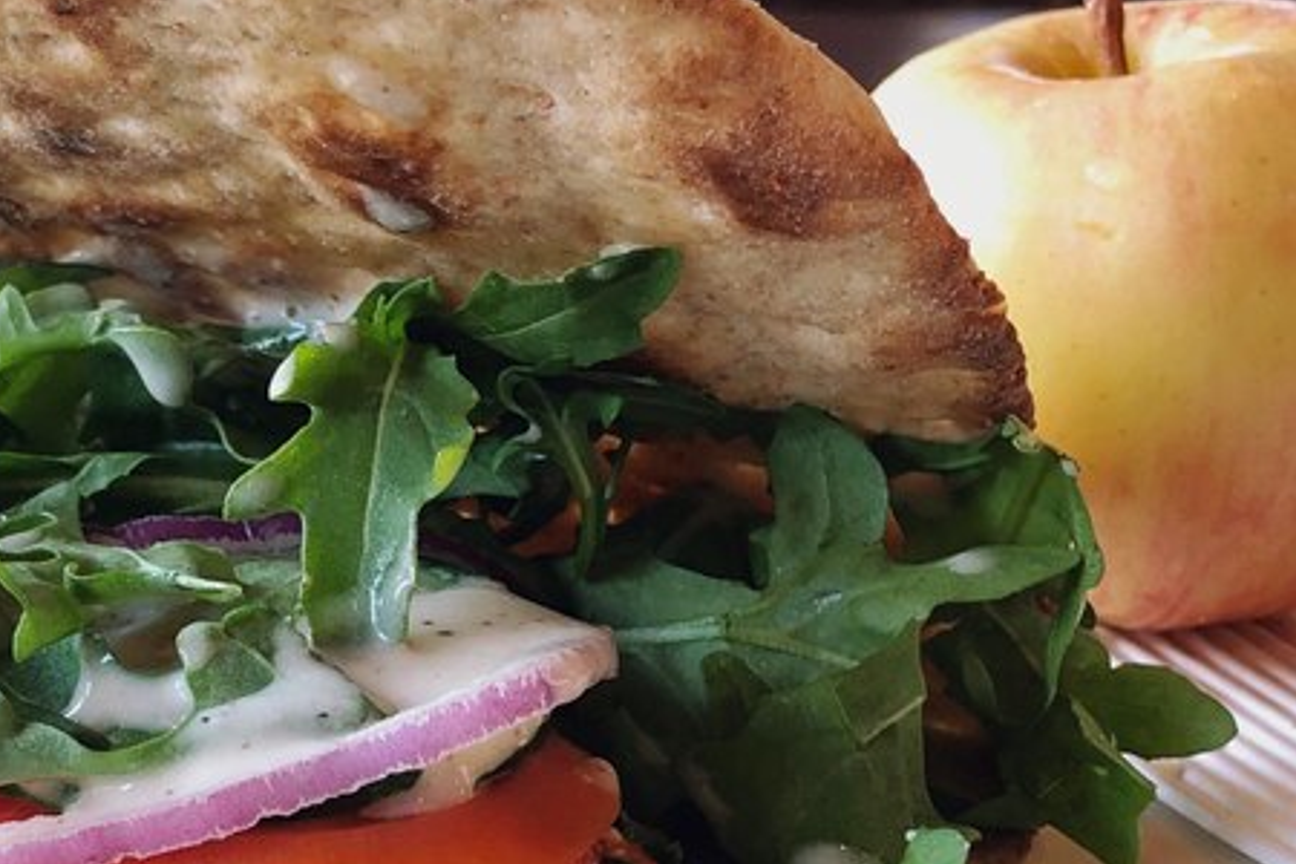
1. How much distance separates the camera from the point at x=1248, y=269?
32.8 cm
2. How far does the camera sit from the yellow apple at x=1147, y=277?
32.9 cm
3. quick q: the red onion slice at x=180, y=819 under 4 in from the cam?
No
